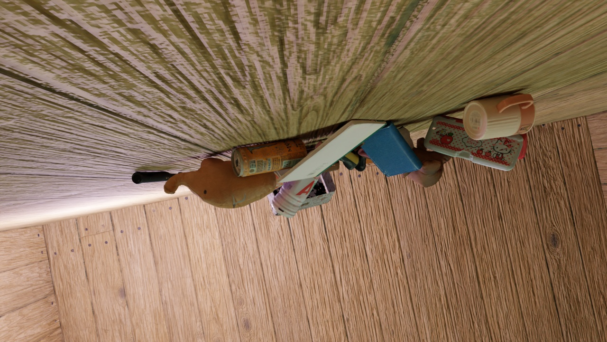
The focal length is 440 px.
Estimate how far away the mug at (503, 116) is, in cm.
84.3
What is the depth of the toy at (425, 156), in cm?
106.0
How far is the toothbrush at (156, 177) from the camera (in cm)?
101.1
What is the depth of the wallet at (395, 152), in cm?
96.0
